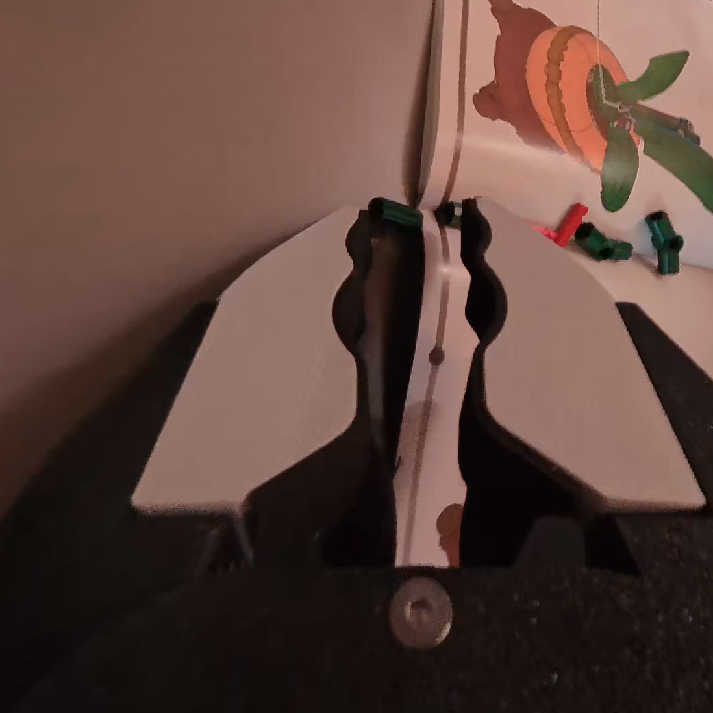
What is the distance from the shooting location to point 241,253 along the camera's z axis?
13.6 cm

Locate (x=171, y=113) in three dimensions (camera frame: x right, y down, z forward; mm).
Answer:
(-45, -61, 127)

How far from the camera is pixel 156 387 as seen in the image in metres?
0.083

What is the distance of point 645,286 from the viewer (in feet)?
0.590

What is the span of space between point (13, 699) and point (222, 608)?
0.019 metres

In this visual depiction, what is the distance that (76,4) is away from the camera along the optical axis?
118mm

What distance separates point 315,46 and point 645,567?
0.142 m

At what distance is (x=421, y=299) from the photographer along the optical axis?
0.154m

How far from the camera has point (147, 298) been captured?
0.428 ft

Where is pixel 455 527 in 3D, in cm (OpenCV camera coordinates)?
(3.1, 4.7, 16.3)

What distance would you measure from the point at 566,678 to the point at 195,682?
0.105 feet

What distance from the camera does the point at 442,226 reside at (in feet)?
0.498

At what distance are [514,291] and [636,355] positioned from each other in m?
0.023

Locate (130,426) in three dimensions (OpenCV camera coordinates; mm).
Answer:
(-30, 8, 79)

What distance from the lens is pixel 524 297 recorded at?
0.298ft

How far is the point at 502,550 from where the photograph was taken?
0.544 ft
